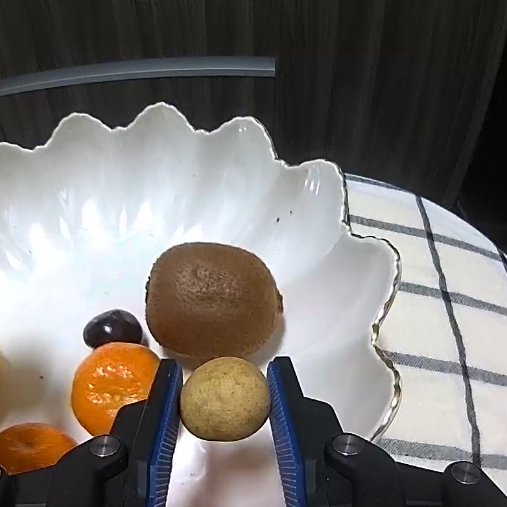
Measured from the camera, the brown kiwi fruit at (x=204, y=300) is 0.170 meters away.
